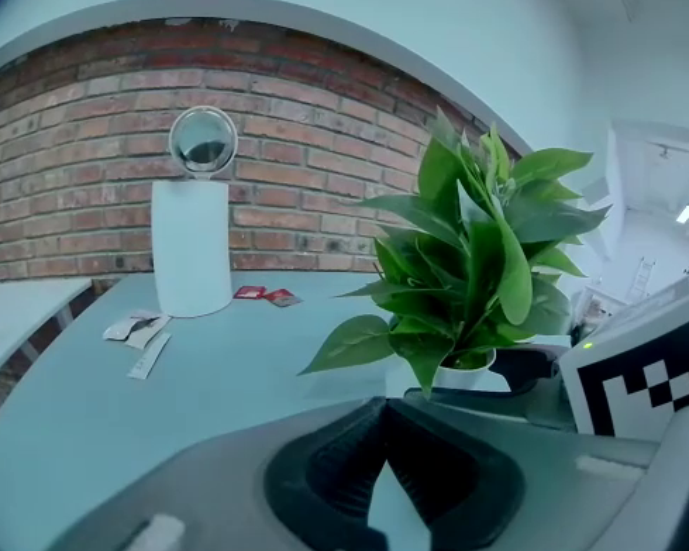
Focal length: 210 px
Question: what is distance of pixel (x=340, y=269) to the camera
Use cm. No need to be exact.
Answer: It's roughly 67 cm from the lens.

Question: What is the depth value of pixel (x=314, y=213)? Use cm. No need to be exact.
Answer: Estimated at 59 cm.

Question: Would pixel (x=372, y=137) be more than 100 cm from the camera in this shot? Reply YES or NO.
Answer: NO.

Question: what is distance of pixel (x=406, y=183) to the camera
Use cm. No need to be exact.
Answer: Roughly 65 cm from the viewpoint.

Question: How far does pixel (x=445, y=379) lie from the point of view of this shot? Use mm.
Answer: Roughly 136 mm.

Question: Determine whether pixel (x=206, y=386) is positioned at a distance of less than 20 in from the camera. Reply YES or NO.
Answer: YES.

